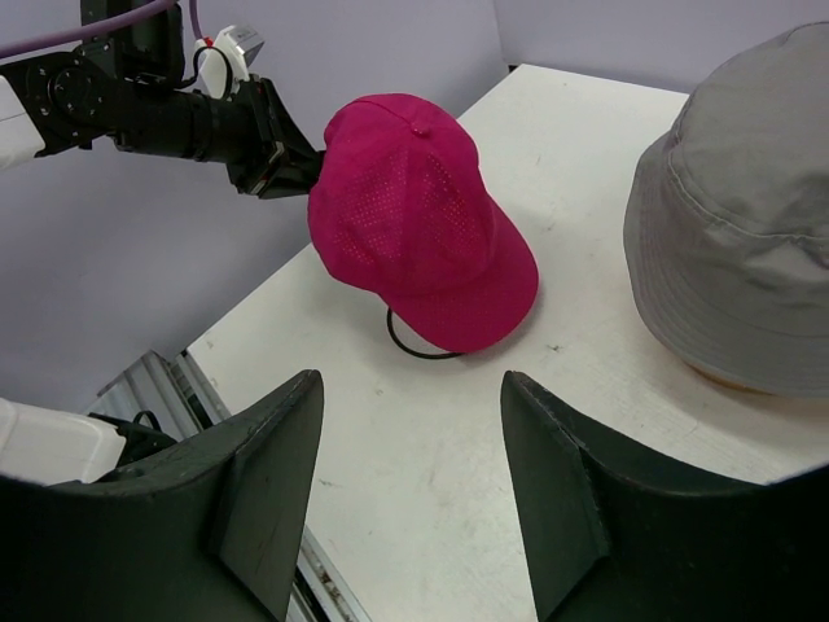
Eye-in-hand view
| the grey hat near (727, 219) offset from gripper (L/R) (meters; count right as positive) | 0.185 |
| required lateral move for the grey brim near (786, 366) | right |
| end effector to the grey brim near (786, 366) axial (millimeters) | 105 |
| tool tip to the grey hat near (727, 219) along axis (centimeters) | 14.6 |
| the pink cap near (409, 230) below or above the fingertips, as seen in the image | above |
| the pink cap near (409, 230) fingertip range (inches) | 10.7 |
